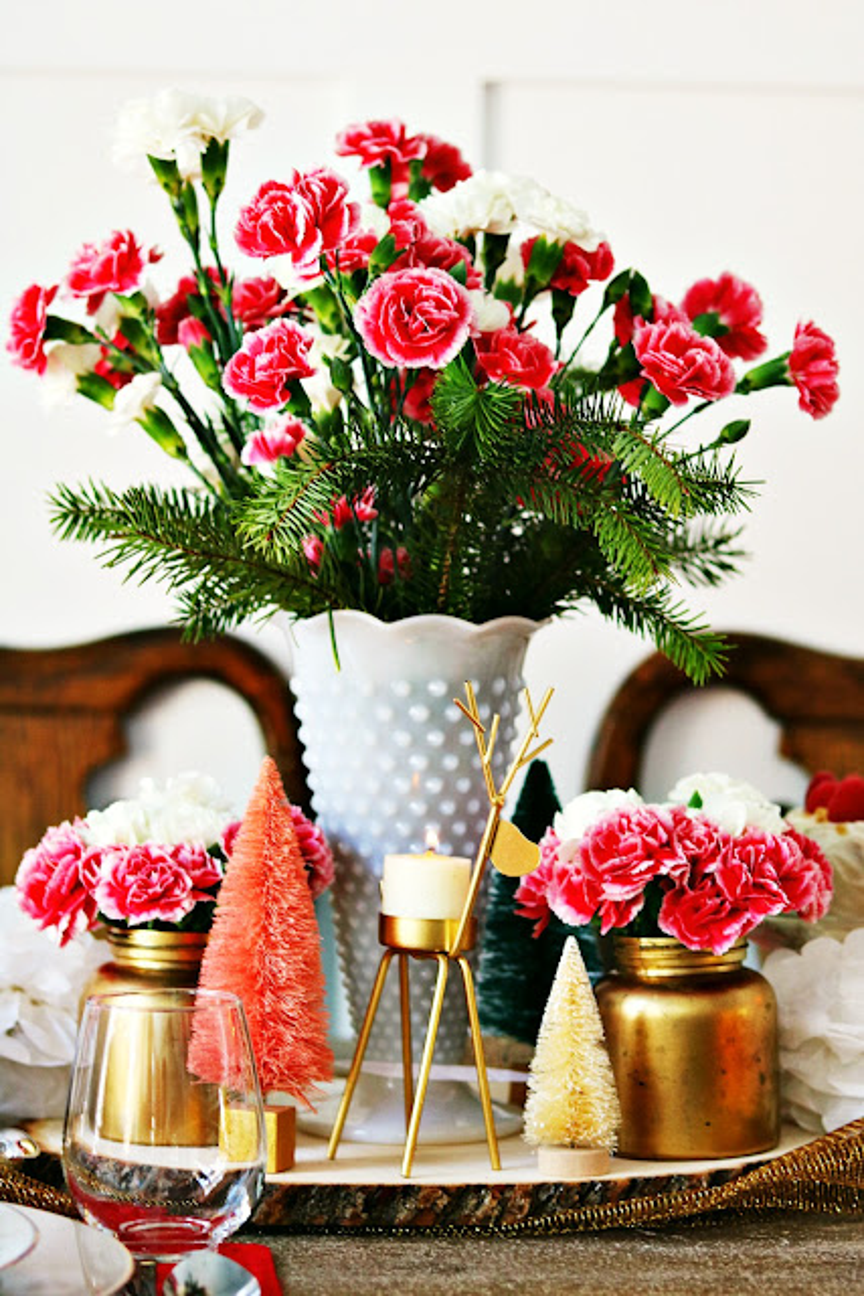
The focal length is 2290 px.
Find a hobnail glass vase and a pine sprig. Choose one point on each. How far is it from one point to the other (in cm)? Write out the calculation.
Hobnail glass vase: pixel (397, 776), depth ≈ 106.1 cm
Pine sprig: pixel (185, 547), depth ≈ 104.4 cm
Offset across the image ≈ 14.3 cm
Depth offset = 106.1 − 104.4 = 1.7 cm
Distance = √(offset across the image² + depth offset²) = √(14.3² + 1.7²) = 14.4 cm
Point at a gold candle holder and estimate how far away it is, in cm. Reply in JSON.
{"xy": [450, 946], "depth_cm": 99.7}
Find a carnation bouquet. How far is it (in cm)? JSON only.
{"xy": [403, 395], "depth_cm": 106.2}
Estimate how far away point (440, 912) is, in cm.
99.4
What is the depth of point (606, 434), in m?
1.029
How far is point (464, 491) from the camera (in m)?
1.050
